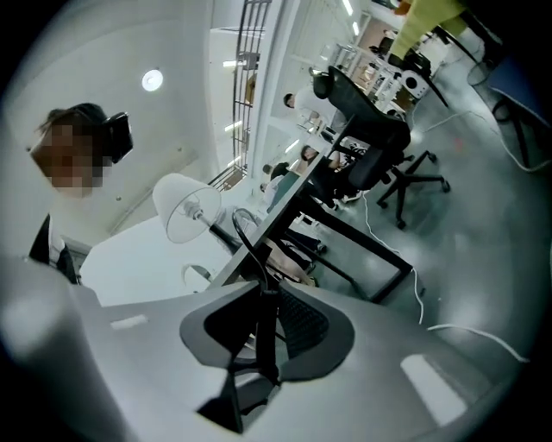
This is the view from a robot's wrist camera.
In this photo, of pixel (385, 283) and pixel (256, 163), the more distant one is pixel (256, 163).
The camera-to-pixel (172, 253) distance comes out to 1.93 metres.
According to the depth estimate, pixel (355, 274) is 0.88 metres from the camera.
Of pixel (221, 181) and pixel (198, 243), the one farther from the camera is pixel (221, 181).
